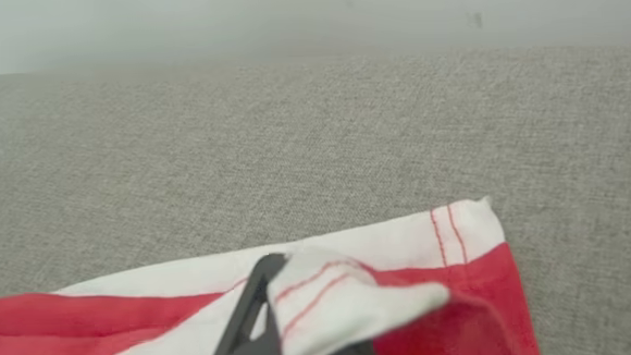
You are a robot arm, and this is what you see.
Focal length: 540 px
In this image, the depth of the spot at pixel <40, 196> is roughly 26.0 cm.
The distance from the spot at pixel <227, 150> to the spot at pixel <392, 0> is 20.4 cm.
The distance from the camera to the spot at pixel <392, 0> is 38.0 cm.
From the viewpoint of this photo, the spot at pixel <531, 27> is 35.4 cm away.
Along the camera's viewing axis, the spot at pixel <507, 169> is 18.0 cm out.
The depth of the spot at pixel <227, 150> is 23.5 cm.
